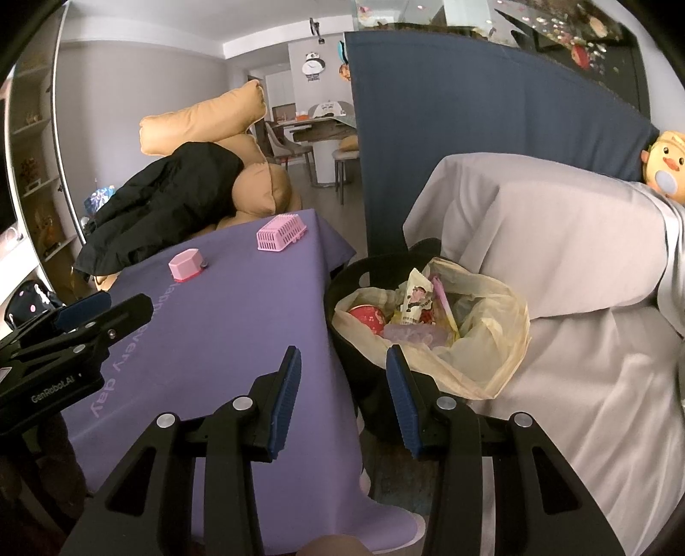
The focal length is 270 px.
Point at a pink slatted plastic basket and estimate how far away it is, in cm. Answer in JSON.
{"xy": [284, 230], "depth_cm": 42.4}
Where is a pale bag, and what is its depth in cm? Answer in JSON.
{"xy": [474, 369], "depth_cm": 22.7}
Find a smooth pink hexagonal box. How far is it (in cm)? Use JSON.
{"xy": [189, 263], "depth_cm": 40.0}
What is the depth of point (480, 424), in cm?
6.9
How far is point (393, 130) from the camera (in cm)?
43.1
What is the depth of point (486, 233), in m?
0.284
